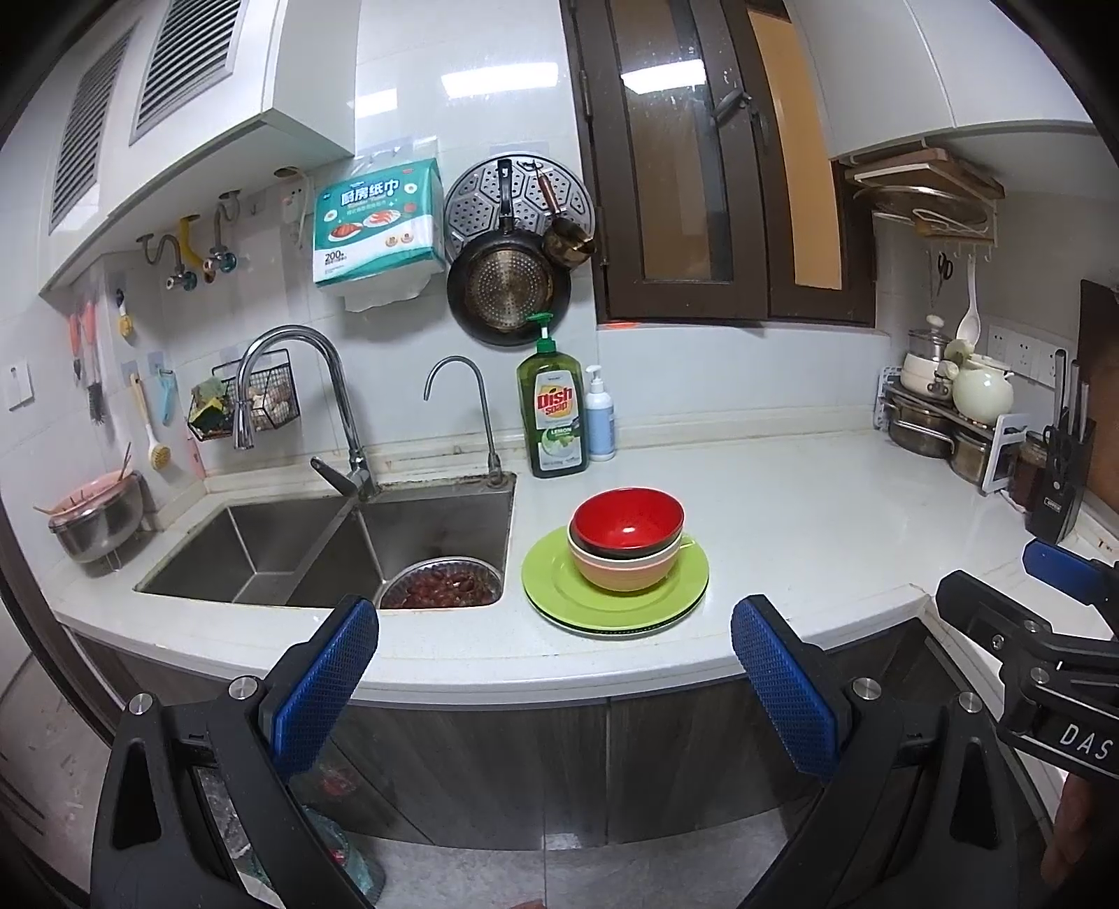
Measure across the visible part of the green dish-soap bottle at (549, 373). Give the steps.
Actual size ≈ 28.8 cm
Endpoints: (542, 312), (561, 475)
Apparent size = sqrt((561 - 542)^2 + (475 - 312)^2) = 164 px
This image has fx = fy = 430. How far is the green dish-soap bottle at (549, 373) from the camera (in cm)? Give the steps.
Depth = focal length * actual size / apparent size = 430 * 28.8 / 164 = 75.5 cm
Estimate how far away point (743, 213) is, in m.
0.66
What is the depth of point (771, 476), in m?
0.70
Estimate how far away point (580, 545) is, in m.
0.44
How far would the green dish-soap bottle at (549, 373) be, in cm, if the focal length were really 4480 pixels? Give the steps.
Depth = focal length * actual size / apparent size = 4480 * 28.8 / 164 = 786.7 cm
